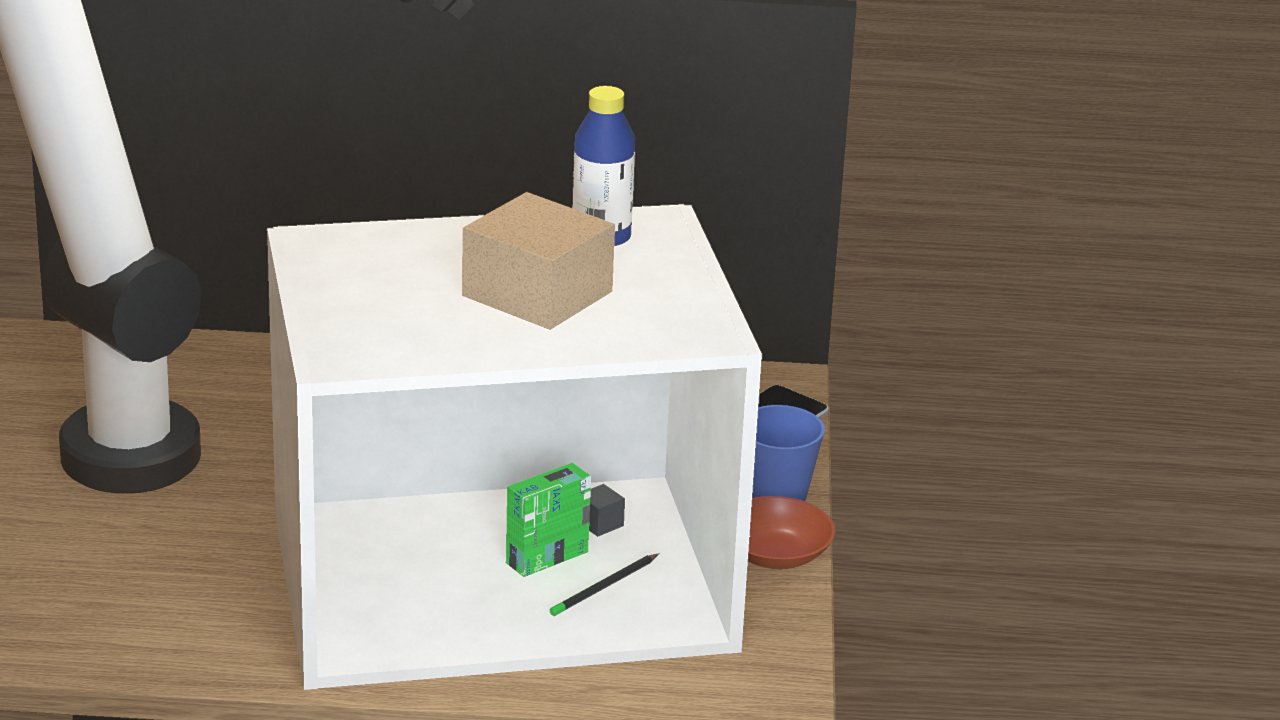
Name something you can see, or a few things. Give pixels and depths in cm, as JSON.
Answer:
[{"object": "pencil", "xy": [602, 584], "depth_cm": 260.8}, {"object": "cube", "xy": [605, 510], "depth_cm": 268.0}]

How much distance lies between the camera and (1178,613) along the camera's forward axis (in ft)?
13.91

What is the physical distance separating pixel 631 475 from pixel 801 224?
53.0 cm

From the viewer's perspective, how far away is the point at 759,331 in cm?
326.6

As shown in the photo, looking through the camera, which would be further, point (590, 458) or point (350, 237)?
point (590, 458)

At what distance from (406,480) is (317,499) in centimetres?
8.5

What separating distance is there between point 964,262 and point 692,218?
2.63 meters

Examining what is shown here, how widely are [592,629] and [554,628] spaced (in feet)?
0.11

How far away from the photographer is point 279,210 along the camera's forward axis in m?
3.22

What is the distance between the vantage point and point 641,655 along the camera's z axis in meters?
2.54

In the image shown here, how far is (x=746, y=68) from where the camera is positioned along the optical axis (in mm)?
3109

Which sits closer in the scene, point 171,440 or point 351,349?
point 351,349

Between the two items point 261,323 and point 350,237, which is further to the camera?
point 261,323

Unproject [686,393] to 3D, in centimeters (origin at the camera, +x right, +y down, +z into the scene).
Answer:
(4.3, 3.1, 266.1)

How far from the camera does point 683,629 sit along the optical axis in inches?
100.93

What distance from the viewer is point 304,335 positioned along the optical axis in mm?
2406

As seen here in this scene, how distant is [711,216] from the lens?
3.20 metres

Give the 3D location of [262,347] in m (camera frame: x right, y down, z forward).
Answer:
(-0.392, -0.013, 3.000)
